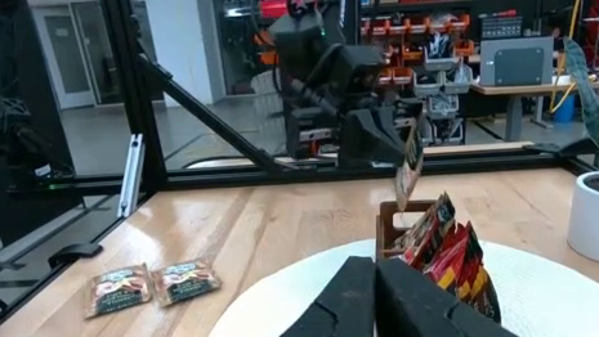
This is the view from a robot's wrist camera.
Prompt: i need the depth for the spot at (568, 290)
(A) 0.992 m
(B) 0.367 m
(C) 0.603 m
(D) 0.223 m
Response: (B)

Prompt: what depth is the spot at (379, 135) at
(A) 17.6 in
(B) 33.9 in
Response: (A)

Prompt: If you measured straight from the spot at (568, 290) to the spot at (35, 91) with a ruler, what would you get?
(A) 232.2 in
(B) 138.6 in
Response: (B)

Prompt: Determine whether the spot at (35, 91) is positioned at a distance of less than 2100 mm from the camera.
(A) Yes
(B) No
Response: (B)

